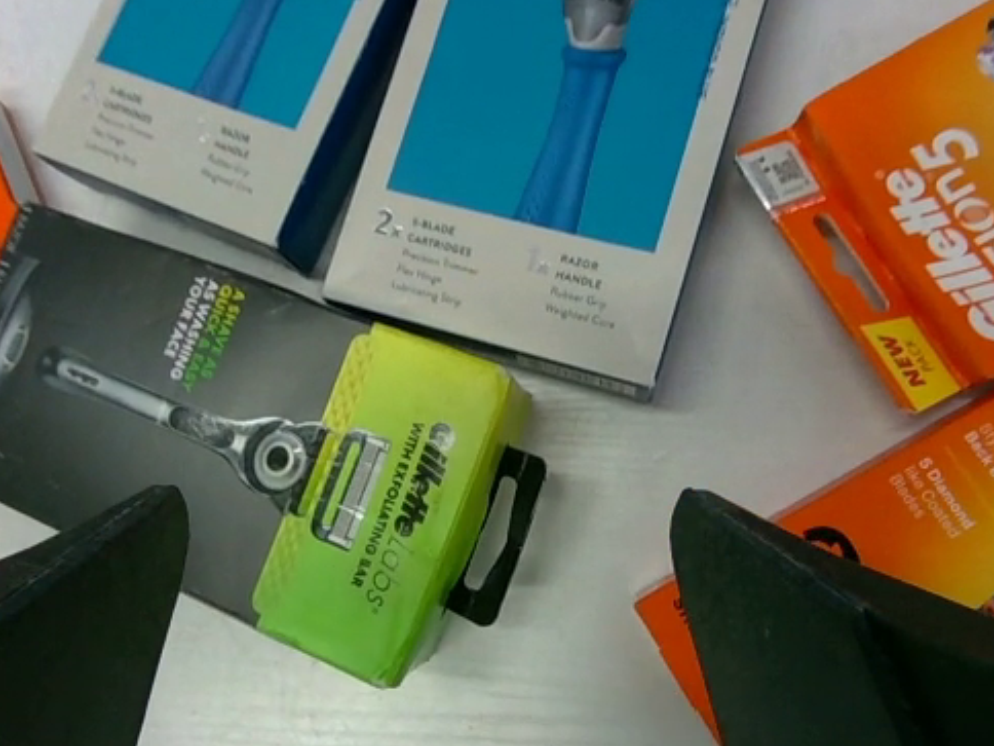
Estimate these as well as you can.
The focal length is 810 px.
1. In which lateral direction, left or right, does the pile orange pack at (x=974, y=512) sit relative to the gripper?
right
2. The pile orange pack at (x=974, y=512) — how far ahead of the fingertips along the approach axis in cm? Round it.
4
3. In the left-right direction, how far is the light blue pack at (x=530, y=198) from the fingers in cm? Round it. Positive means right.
4
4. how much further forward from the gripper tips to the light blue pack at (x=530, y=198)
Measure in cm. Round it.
13
